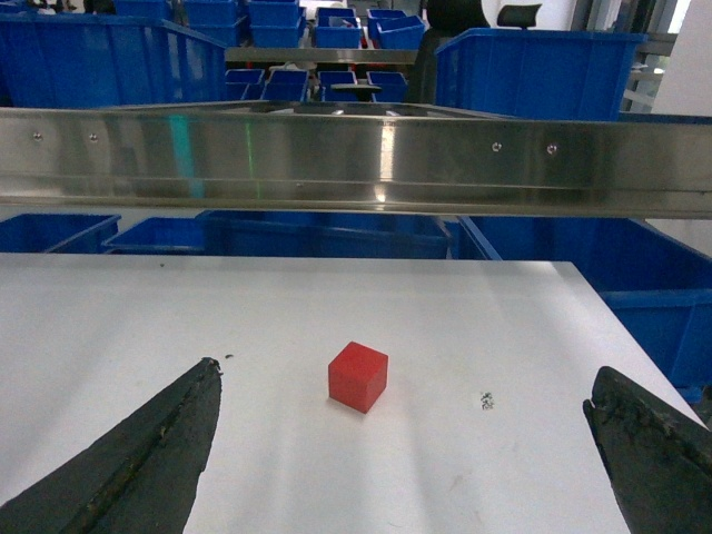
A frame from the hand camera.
So how far away from us is the magnetic block at pixel (358, 377) in this picture? Report lengths in centimeters.
The depth is 33.1 cm.
Hey, which is nearer the camera, the point at (195, 340) or the point at (130, 229)?
The point at (195, 340), I think.
The point at (80, 375) is how far from the camera? Report lengths in centimeters.
That's 37.6 cm.
Compare the depth of the point at (6, 145) and the point at (244, 427); which is closer to the camera?
The point at (244, 427) is nearer.
Which one's nearer, the point at (87, 387) or the point at (72, 468)?
That's the point at (72, 468).
